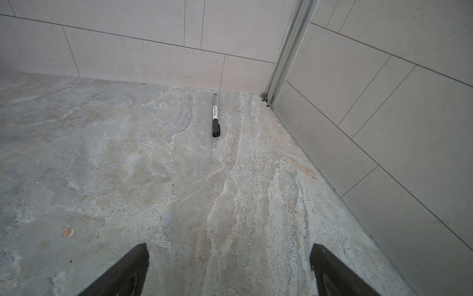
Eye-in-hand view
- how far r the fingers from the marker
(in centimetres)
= 26.8
